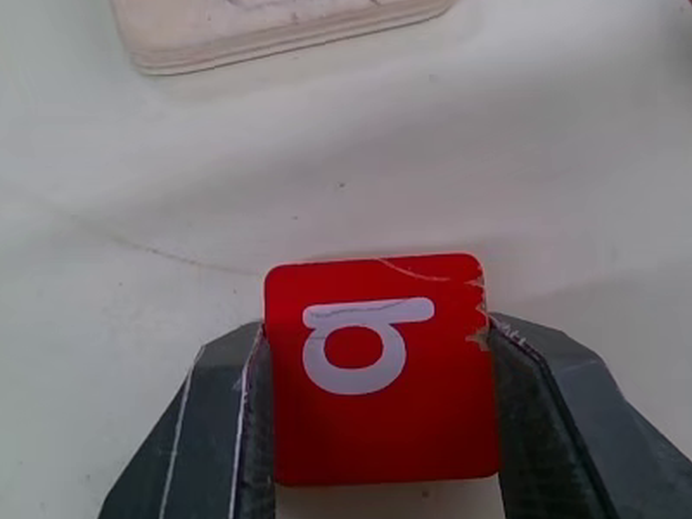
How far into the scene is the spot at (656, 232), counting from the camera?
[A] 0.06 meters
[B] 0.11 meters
B
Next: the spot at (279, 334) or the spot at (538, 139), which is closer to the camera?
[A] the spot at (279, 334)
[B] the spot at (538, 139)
A
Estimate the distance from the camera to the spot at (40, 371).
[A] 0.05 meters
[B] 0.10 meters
B
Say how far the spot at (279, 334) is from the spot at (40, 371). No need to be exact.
0.04 meters.
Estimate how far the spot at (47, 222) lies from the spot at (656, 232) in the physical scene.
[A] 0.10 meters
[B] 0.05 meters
A
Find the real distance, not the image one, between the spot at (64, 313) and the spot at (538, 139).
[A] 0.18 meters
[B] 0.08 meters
B
